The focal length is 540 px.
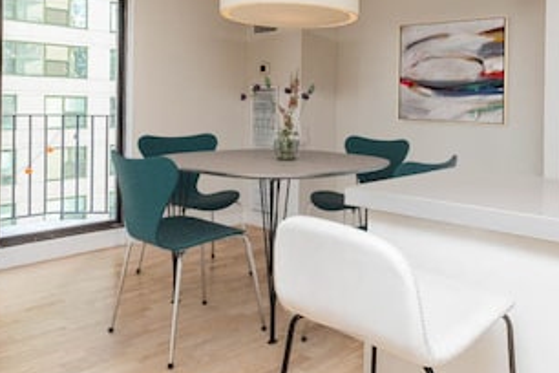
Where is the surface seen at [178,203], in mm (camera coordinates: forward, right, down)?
(3598, -639, 91)

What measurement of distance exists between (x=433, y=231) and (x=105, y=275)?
8.92ft

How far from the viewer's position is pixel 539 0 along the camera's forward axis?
140 inches

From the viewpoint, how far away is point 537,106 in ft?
12.1

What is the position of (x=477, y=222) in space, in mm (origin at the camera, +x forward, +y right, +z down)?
(1309, 493, 84)

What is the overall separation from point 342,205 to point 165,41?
2.13 meters

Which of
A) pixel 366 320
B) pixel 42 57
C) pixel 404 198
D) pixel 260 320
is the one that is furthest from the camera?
pixel 42 57

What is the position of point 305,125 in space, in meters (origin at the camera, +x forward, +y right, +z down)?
(4.70, 0.25, -0.55)

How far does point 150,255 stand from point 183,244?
65.3 inches

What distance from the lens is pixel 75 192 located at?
471 cm

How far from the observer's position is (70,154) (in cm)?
463

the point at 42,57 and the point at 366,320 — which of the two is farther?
the point at 42,57

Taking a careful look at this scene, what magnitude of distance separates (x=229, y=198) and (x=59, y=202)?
1.80m

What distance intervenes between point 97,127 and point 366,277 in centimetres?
386

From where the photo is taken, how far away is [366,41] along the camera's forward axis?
466 cm

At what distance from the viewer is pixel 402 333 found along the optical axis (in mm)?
1096

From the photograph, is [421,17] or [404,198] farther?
[421,17]

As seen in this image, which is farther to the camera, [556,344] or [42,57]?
[42,57]

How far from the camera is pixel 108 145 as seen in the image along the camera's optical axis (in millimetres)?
4524

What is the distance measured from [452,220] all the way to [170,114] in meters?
3.49

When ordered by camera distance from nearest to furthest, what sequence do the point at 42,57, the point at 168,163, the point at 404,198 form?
the point at 404,198
the point at 168,163
the point at 42,57

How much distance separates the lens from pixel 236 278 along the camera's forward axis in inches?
142

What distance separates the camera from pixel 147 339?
9.09ft
